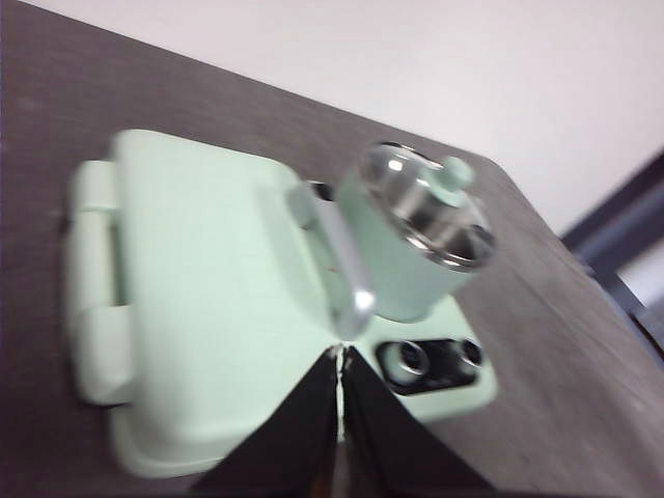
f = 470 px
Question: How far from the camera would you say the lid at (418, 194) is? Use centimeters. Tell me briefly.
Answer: The camera sees the lid at (418, 194) at a depth of 43.4 centimeters.

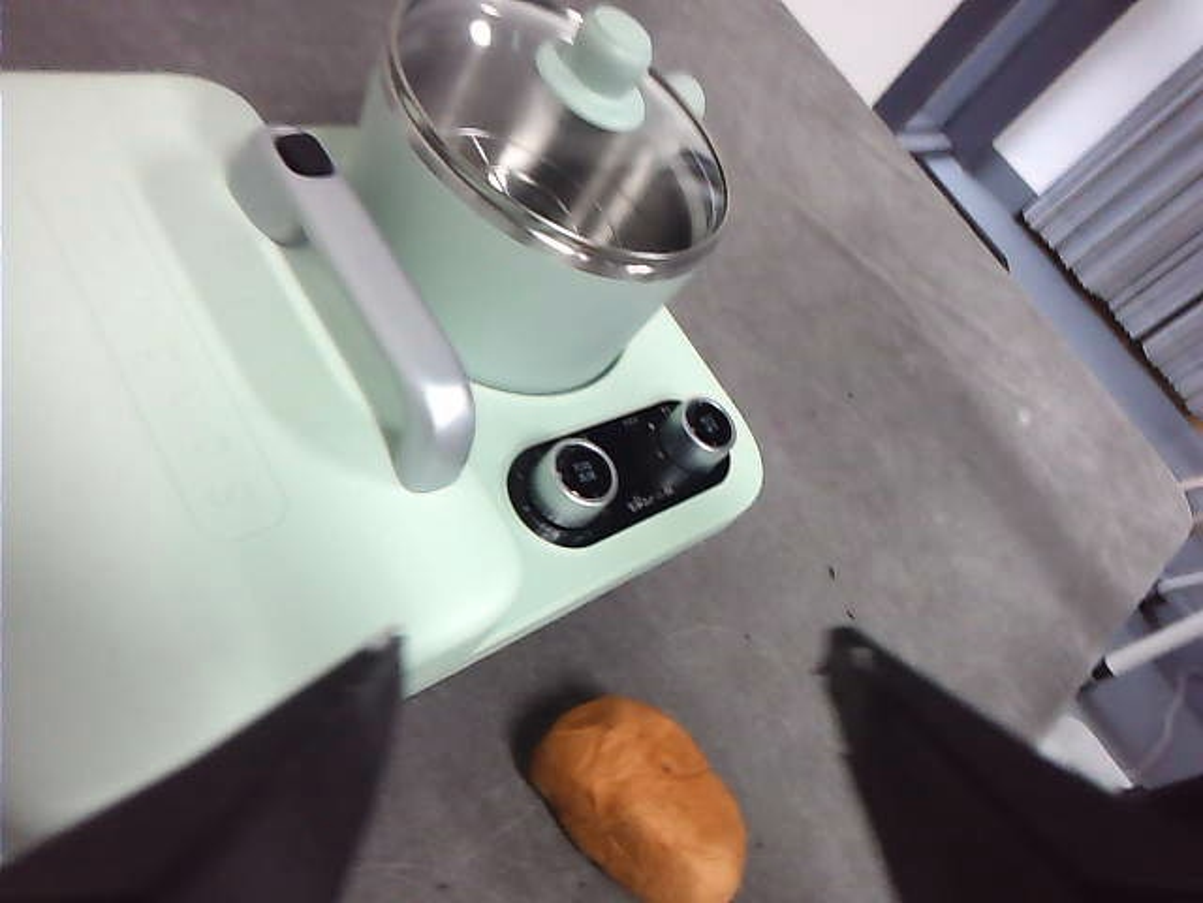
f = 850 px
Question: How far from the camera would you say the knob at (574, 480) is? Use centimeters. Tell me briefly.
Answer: The camera sees the knob at (574, 480) at a depth of 34.5 centimeters.

